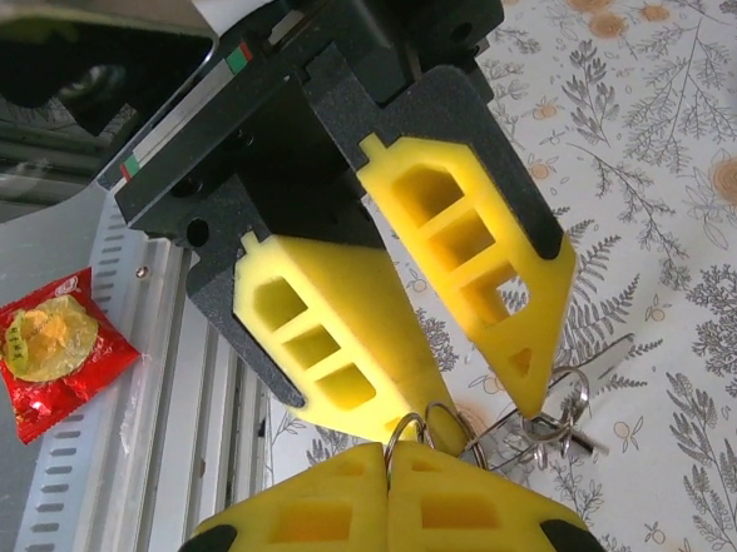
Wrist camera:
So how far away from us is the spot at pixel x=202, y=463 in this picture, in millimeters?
302 millimeters

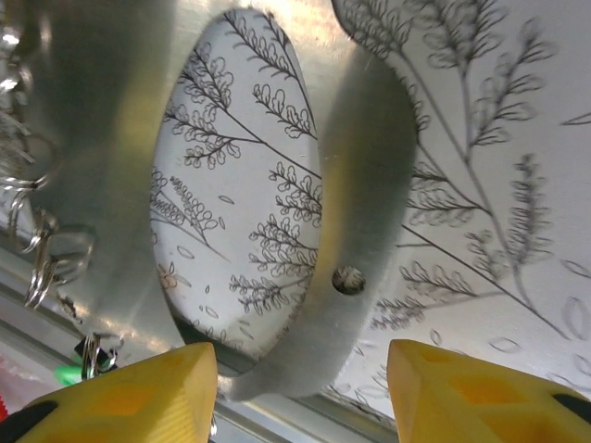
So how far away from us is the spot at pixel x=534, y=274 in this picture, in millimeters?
80 millimeters

